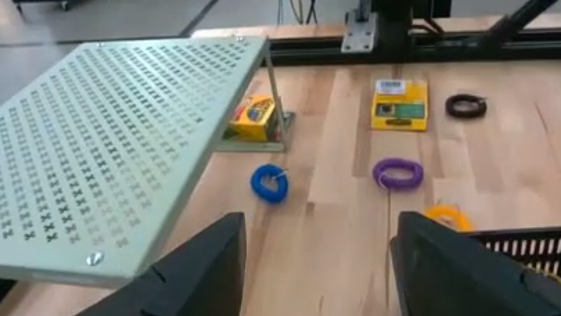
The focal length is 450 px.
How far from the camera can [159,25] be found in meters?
3.472

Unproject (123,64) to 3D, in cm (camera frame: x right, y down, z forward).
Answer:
(-16.6, -9.9, 47.3)

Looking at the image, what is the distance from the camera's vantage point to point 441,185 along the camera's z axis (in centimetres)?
48.5

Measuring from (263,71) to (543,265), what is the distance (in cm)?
52.5

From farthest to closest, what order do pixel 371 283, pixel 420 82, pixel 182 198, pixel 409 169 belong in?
pixel 420 82, pixel 409 169, pixel 371 283, pixel 182 198

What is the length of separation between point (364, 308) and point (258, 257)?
4.52 inches

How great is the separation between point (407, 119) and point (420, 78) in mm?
128

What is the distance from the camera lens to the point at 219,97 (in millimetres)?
386

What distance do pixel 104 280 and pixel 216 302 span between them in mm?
192

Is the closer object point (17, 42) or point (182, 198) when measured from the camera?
point (182, 198)

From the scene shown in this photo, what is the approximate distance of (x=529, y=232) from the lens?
13.75 inches

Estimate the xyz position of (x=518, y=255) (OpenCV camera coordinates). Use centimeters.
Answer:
(19.3, 7.9, 36.1)

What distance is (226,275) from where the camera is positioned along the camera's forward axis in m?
0.083

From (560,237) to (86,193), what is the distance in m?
0.355

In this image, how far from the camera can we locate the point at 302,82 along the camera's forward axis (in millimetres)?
711

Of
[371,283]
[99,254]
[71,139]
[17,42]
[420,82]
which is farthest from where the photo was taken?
[17,42]

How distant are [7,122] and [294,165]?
303mm

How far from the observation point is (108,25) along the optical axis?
364.0cm

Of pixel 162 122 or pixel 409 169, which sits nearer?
pixel 162 122

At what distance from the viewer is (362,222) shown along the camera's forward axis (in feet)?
1.496

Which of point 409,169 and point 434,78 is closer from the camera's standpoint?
point 409,169

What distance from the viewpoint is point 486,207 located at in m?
0.450

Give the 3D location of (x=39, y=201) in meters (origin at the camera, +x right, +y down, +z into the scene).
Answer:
(-0.161, 0.029, 0.300)
